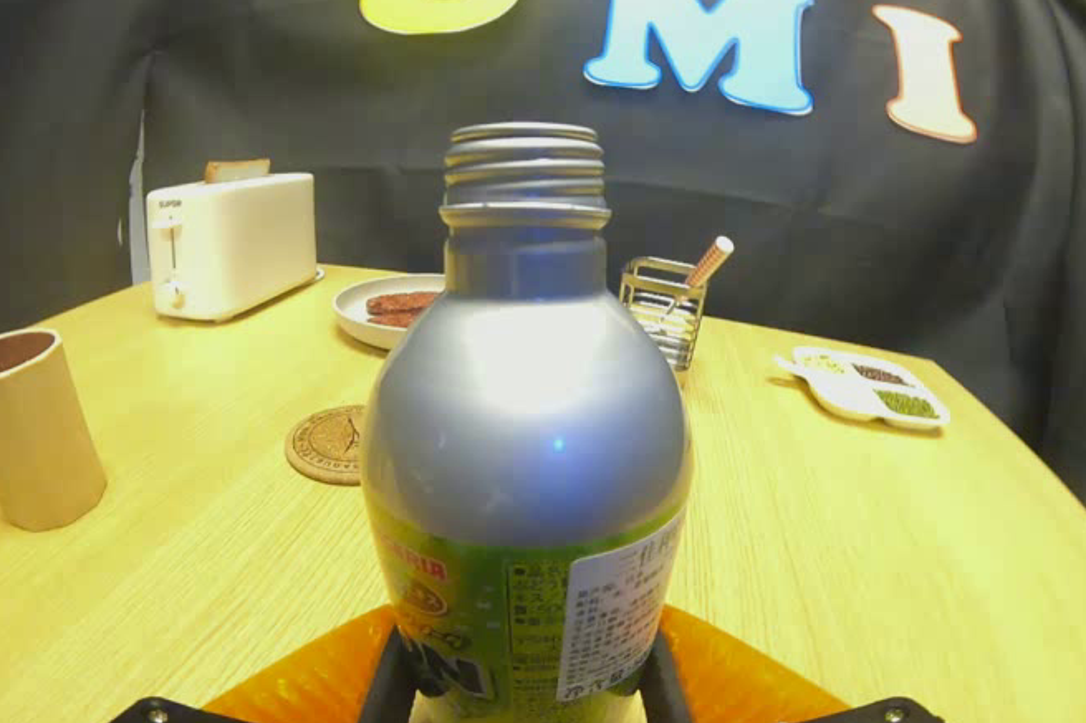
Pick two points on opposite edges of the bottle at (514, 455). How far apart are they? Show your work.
Physical span ~ 5.6 cm
Endpoints: (363, 455), (691, 455)
Apparent span = 691 - 363 = 328 px
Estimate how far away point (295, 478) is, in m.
0.29
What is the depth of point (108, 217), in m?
0.82
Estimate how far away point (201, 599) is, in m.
0.20
